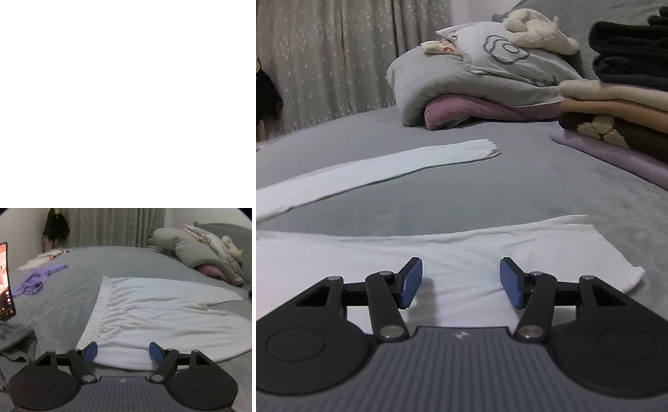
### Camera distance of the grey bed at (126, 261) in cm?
58.4 centimetres.

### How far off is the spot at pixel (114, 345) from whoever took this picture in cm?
Somewhere near 17.2 centimetres.

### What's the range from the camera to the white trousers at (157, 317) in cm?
Somewhere near 22.0 centimetres.

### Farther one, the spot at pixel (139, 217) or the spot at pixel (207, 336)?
The spot at pixel (139, 217).

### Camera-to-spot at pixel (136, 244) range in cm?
Close to 213.7 centimetres.

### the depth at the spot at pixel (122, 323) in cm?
20.6 centimetres from the camera.

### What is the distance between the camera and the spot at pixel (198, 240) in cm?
Depth: 61.0 centimetres.

